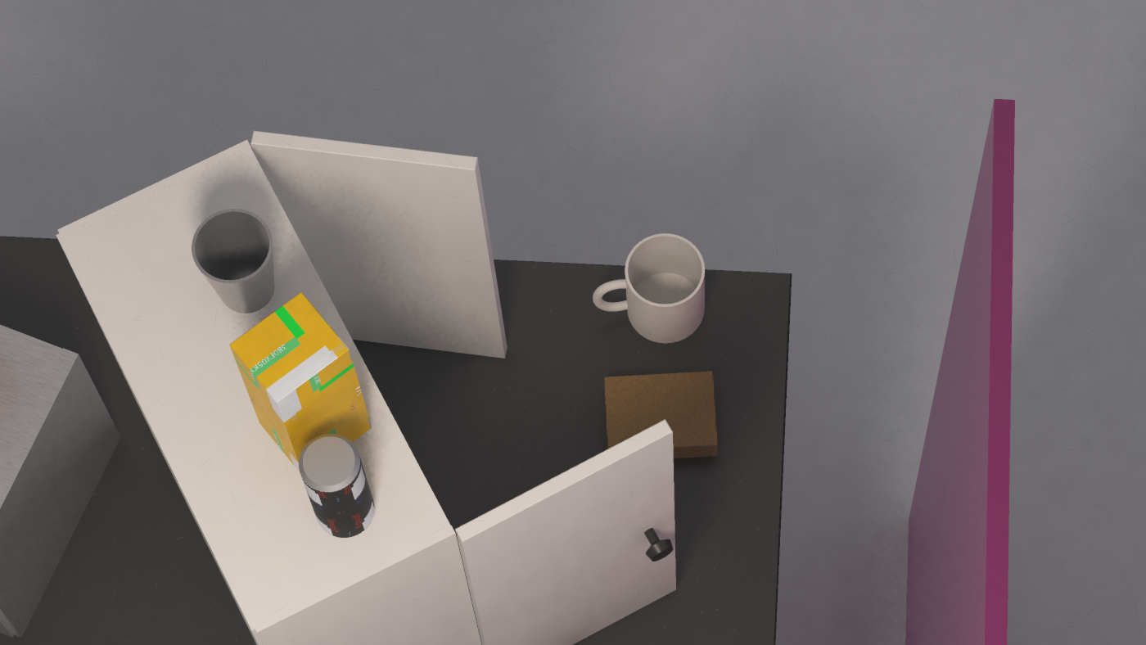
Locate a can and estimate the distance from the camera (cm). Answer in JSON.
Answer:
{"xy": [336, 485], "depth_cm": 258.5}

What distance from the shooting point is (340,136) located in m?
4.336

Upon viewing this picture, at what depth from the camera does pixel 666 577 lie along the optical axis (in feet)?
10.246

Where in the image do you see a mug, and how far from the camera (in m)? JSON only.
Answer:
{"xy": [660, 288], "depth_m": 3.308}

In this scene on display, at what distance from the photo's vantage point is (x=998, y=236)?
9.382 feet

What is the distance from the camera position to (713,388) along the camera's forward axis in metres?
3.228

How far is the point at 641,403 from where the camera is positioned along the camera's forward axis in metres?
3.224

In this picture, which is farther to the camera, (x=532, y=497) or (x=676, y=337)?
(x=676, y=337)

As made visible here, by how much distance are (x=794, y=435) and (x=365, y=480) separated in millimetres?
1577

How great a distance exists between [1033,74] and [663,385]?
130.5 centimetres

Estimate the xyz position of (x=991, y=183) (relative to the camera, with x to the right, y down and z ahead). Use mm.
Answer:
(399, -132, 2893)

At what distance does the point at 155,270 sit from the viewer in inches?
110.75

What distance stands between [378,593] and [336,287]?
1.681ft

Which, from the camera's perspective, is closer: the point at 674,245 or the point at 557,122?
the point at 674,245

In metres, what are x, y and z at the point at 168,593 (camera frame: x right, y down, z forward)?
(-0.427, 0.286, 3.202)

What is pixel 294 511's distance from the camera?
2719mm

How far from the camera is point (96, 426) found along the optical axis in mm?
3179

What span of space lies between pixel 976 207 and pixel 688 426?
1.284 feet

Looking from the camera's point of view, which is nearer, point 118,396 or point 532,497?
point 532,497
